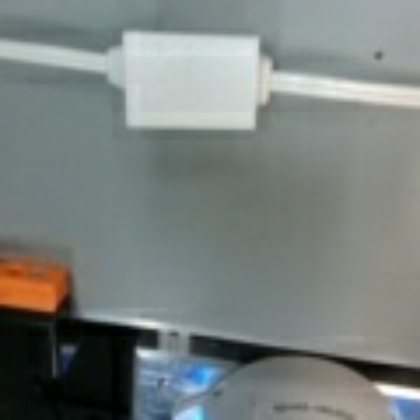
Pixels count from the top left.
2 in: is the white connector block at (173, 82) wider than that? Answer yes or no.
no
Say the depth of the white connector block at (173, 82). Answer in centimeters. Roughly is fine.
about 18 cm
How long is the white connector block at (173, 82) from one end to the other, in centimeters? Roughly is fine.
about 4 cm
